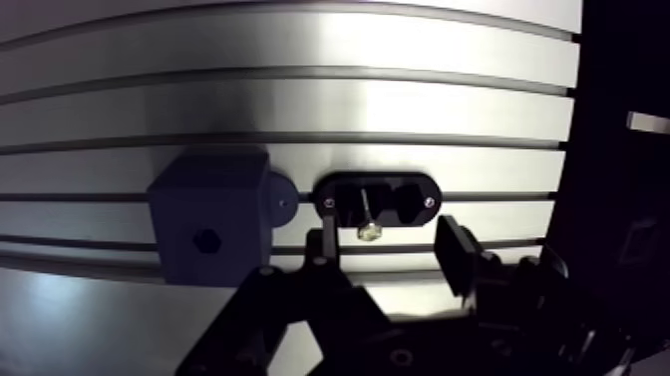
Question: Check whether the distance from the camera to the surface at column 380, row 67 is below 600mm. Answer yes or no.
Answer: yes

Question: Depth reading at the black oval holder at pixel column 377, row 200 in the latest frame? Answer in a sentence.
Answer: The distance from the camera to the black oval holder at pixel column 377, row 200 in the latest frame comes out to 294mm.

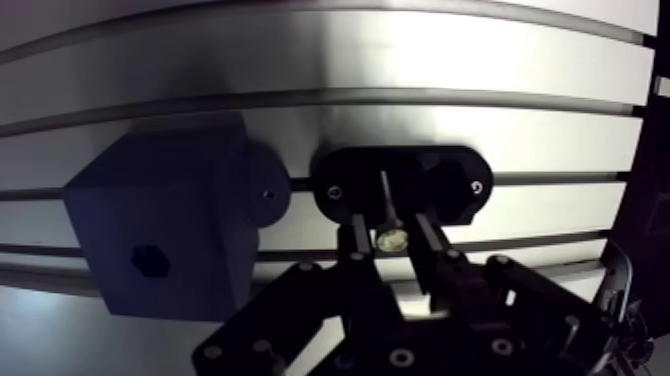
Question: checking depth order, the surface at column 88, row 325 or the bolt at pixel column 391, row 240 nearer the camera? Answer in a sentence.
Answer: Of the two, the surface at column 88, row 325 and the bolt at pixel column 391, row 240, the one nearest the camera is the bolt at pixel column 391, row 240.

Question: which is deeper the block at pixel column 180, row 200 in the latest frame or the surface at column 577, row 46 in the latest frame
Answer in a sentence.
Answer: Out of the block at pixel column 180, row 200 in the latest frame and the surface at column 577, row 46 in the latest frame, the one further from the camera is the surface at column 577, row 46 in the latest frame.

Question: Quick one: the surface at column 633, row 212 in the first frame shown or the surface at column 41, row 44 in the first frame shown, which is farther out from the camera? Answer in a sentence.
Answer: Of the surface at column 41, row 44 in the first frame shown and the surface at column 633, row 212 in the first frame shown, the camera is farther from the surface at column 633, row 212 in the first frame shown.

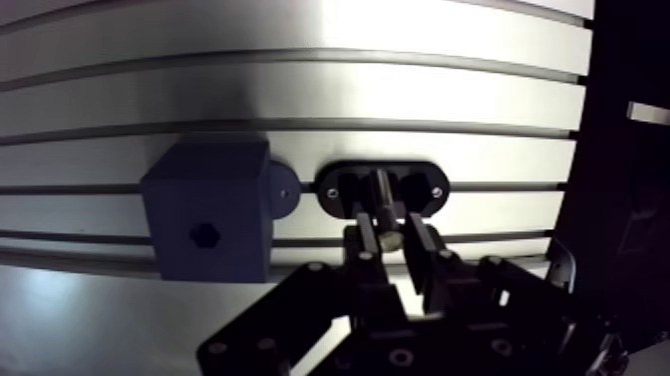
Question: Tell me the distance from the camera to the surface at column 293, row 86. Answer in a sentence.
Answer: The surface at column 293, row 86 sits 261mm from the camera.

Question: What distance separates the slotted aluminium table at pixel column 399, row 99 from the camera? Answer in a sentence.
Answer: The slotted aluminium table at pixel column 399, row 99 appears at a camera distance of 267mm.

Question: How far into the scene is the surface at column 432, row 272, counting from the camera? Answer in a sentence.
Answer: The camera sees the surface at column 432, row 272 at a depth of 129mm.

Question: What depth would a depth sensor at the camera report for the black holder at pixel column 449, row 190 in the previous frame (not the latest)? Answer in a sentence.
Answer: The z-distance from the camera to the black holder at pixel column 449, row 190 in the previous frame (not the latest) is 188mm.

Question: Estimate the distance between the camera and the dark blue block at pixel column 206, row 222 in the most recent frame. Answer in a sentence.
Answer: The camera sees the dark blue block at pixel column 206, row 222 in the most recent frame at a depth of 226mm.

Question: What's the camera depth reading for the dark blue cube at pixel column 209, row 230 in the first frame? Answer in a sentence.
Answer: The dark blue cube at pixel column 209, row 230 in the first frame lies at roughly 243mm from the camera.

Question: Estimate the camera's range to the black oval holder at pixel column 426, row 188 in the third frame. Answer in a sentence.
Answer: The black oval holder at pixel column 426, row 188 in the third frame has a depth from the camera of 269mm.

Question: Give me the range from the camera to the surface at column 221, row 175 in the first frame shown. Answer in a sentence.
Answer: The surface at column 221, row 175 in the first frame shown appears at a camera distance of 251mm.

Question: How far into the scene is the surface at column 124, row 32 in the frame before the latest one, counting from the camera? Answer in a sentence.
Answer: Judging by eye, the surface at column 124, row 32 in the frame before the latest one is 174mm from the camera.

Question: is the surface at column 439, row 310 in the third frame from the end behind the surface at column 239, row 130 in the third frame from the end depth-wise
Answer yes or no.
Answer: yes

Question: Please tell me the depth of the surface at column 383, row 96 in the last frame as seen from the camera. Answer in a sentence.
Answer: The photo places the surface at column 383, row 96 in the last frame at a depth of 266mm.

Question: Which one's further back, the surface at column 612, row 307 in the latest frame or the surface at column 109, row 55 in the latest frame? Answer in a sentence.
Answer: Between the surface at column 612, row 307 in the latest frame and the surface at column 109, row 55 in the latest frame, the object deeper in the scene is the surface at column 612, row 307 in the latest frame.

